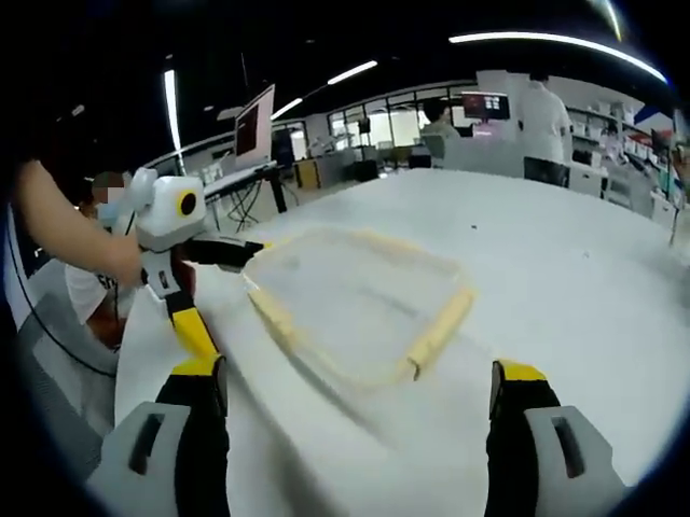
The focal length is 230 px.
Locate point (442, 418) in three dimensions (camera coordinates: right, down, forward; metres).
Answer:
(0.059, 0.102, 0.116)

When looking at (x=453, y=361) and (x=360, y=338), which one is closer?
(x=453, y=361)

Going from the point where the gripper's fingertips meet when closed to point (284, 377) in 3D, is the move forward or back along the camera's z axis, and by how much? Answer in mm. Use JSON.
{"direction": "forward", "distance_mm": 39}

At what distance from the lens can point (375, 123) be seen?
15.123 ft

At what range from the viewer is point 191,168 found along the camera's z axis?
163.38 inches

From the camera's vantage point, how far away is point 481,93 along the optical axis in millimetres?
2140

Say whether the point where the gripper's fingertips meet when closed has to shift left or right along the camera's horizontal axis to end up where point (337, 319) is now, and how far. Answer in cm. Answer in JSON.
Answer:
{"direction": "left", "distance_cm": 2.6}

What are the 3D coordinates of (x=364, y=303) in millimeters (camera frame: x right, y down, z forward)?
(12, 41, 229)

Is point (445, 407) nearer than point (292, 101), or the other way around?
point (445, 407)

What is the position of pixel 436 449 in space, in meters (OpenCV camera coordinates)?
(0.051, 0.114, 0.098)

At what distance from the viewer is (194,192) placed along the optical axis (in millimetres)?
175

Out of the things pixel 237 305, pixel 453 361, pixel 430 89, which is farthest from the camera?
pixel 430 89

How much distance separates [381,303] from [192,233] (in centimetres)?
20.9

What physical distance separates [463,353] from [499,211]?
14.48 inches

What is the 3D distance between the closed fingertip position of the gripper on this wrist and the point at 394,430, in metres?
0.056

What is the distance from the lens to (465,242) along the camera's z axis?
310 mm

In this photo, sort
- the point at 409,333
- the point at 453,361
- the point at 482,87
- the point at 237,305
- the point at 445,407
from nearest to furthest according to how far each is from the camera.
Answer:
1. the point at 445,407
2. the point at 453,361
3. the point at 409,333
4. the point at 237,305
5. the point at 482,87

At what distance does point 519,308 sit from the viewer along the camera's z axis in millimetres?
179

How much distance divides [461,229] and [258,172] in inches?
20.36

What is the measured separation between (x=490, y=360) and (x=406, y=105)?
5.590m

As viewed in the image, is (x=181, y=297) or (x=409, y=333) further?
(x=409, y=333)

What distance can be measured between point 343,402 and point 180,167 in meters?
6.149

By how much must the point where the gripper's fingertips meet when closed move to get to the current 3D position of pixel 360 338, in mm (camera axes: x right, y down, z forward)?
(-5, 11, 63)

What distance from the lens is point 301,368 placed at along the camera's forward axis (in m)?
0.173

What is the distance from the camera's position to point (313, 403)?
0.471ft

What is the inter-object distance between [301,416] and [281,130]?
5.877 m

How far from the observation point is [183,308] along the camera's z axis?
13.4 centimetres
